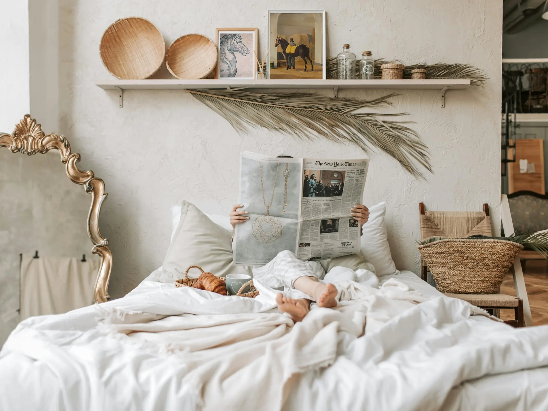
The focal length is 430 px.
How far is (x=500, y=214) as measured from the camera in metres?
2.38

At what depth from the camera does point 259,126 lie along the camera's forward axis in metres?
2.41

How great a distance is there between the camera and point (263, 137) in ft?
7.94

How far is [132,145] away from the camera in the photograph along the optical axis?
8.05 feet

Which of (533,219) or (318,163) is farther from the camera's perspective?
(533,219)

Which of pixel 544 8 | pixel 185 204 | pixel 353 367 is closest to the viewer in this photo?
pixel 353 367

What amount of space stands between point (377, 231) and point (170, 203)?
3.79 feet

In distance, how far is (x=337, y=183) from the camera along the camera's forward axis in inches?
69.4

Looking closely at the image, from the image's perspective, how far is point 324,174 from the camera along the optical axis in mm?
1744

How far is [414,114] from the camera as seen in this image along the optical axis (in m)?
2.38

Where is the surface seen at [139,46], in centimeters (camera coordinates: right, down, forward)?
(-75, -89, 240)

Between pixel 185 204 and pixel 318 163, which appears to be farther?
pixel 185 204

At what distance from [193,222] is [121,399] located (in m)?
1.33

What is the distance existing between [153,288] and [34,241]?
3.02ft

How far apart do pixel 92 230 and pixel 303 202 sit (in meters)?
1.21

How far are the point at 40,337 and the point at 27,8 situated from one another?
2.02 metres

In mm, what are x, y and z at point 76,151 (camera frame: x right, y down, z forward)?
(-1134, -308, 2471)

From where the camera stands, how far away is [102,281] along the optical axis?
89.6 inches

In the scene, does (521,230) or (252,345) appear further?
(521,230)

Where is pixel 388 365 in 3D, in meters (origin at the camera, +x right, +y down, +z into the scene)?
(0.24, 0.33, 0.89)

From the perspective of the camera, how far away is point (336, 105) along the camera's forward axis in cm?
239

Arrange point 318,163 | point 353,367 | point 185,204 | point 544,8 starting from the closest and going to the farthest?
point 353,367 → point 318,163 → point 185,204 → point 544,8

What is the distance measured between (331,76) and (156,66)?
3.18ft
